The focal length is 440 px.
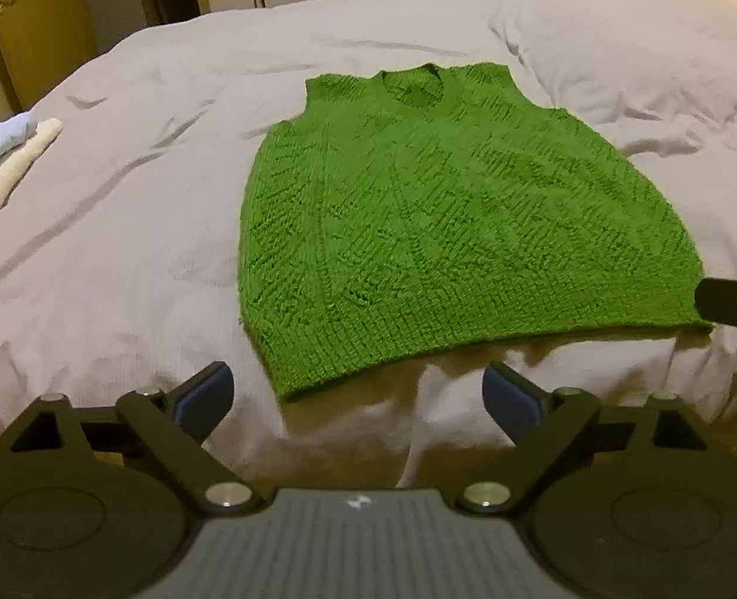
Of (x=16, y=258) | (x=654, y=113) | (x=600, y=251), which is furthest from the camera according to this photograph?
(x=654, y=113)

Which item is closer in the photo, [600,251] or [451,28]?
[600,251]

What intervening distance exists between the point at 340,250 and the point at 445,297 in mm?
92

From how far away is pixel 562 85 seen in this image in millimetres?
582

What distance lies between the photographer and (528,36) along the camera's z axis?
2.291 ft

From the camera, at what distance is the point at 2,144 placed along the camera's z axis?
51.7cm

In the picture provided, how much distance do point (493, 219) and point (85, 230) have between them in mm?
416

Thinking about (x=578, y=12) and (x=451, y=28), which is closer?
(x=578, y=12)

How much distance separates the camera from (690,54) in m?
0.539

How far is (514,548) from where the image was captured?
50mm

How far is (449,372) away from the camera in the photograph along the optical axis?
10.99 inches

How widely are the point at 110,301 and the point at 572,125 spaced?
0.550 m

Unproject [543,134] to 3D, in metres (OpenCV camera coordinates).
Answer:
(0.208, -0.190, 0.460)

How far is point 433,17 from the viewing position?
0.891 meters

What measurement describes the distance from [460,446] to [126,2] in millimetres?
3816

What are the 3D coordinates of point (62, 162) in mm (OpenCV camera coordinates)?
(-503, -213, 567)

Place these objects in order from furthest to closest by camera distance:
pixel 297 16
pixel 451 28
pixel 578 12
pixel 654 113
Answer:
pixel 297 16 → pixel 451 28 → pixel 578 12 → pixel 654 113

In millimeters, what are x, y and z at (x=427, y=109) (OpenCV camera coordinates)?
(79, -250, 538)

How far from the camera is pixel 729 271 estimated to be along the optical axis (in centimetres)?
28.6

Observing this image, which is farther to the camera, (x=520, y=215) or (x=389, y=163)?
(x=389, y=163)

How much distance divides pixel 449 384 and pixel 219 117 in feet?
1.758

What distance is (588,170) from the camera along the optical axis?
392 mm

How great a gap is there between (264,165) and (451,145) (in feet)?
0.629
